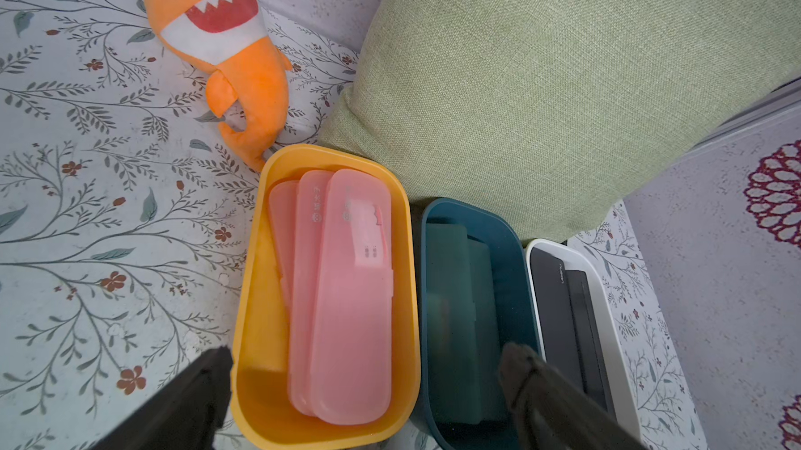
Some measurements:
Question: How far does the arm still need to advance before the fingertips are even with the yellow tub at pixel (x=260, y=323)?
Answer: 5.5 inches.

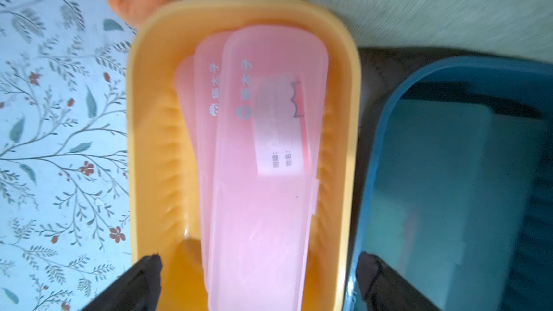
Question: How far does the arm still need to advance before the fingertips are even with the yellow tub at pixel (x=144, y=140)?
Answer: 3.9 inches.

